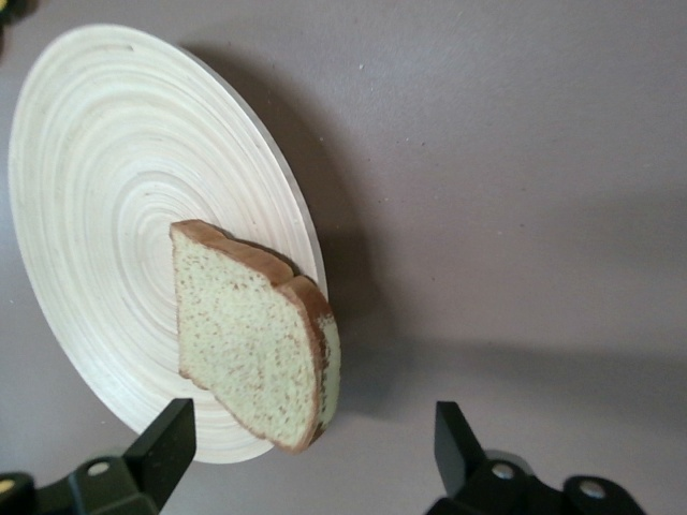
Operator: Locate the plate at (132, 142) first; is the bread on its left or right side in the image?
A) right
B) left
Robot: A) right
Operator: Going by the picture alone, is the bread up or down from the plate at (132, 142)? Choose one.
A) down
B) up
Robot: A) down
